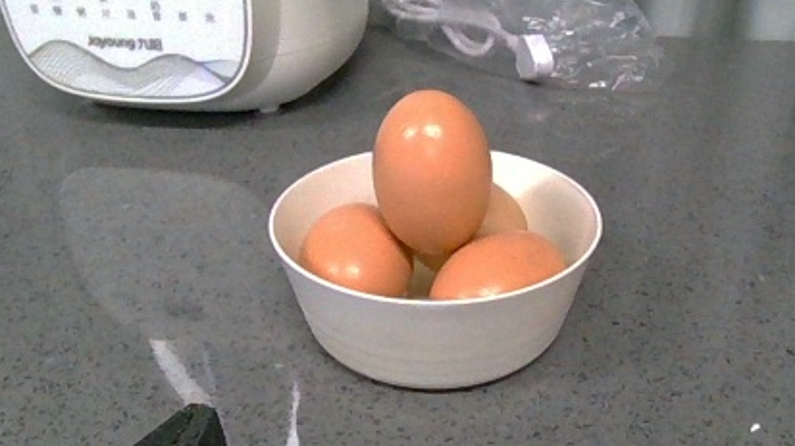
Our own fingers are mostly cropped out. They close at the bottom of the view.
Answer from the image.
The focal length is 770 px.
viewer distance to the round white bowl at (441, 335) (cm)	24.1
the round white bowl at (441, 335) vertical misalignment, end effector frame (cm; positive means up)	-7.2
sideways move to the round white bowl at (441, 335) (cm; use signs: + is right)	-1.4
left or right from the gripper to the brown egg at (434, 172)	left
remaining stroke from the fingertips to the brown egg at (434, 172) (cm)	15.9
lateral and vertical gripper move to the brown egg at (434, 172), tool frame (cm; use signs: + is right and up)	[-1.7, -3.3]
